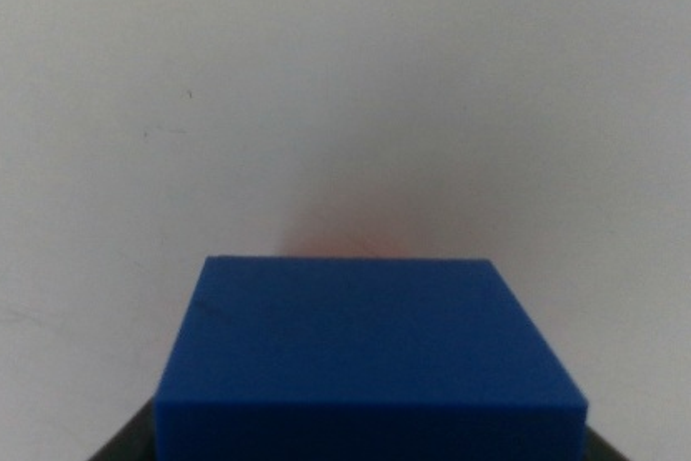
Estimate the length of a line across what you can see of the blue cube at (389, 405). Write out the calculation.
Real span ≈ 5.7 cm
Edges: (155, 405), (586, 405)
Span in pixels = 586 - 155 = 431 px
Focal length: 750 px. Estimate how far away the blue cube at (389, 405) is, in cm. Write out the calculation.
Depth = focal length · real span / span in pixels = 750 · 5.7 / 431 = 9.9 cm
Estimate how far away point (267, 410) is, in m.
0.097
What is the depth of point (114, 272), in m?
0.249
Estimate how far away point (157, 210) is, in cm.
24.7
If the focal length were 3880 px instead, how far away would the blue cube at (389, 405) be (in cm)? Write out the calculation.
Depth = focal length · real span / span in pixels = 3880 · 5.7 / 431 = 51.3 cm
